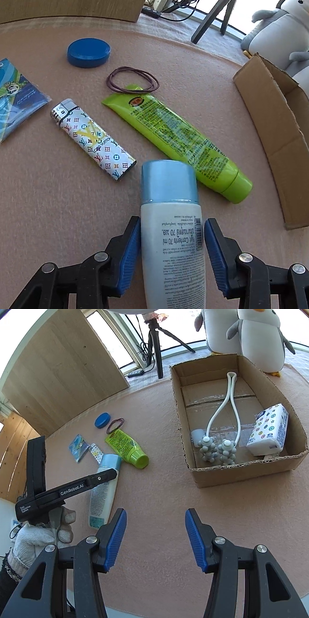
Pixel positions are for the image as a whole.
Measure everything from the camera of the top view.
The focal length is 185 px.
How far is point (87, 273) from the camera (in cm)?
6.3
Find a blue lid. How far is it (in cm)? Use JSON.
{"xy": [89, 53], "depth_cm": 15.0}
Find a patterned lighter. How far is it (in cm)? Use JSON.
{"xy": [92, 139], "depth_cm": 12.2}
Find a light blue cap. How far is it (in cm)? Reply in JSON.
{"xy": [169, 182], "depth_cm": 11.3}
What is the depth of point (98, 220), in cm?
11.5
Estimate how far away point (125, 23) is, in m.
0.222
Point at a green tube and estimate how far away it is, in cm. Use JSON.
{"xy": [179, 139], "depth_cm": 15.6}
